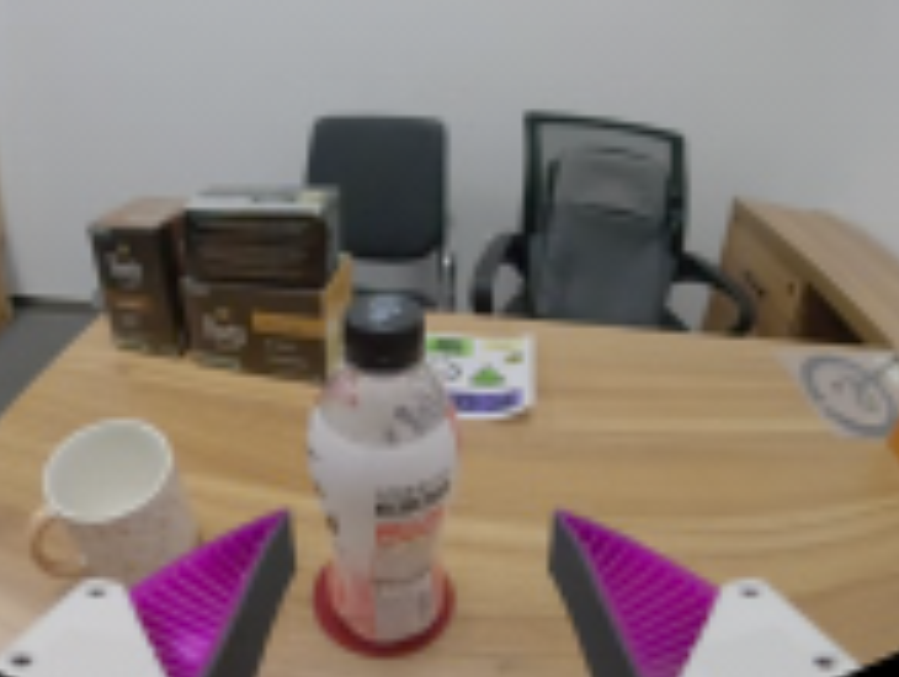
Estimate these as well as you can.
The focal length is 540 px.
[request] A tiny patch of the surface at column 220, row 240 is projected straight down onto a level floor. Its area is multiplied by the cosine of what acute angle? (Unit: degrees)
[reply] 89
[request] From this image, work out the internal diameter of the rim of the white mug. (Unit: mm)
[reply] 84
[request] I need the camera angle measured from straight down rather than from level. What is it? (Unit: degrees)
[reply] 58
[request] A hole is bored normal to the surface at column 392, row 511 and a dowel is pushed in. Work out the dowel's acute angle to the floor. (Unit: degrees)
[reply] 0
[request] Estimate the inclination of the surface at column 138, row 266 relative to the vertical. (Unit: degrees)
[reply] 2
